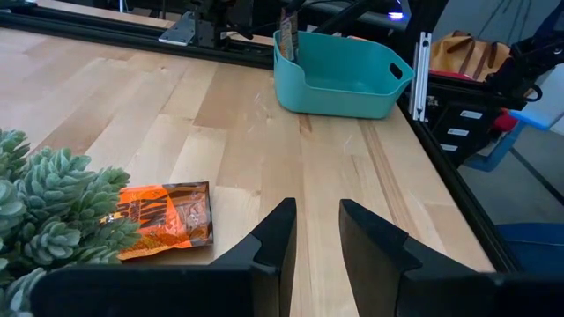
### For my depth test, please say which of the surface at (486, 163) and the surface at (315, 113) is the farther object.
The surface at (486, 163)

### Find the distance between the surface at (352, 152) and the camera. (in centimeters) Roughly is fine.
38 centimetres

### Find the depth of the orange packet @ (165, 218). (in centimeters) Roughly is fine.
24 centimetres

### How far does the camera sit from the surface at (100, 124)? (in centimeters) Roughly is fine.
34 centimetres

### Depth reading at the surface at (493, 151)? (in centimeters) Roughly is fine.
103 centimetres

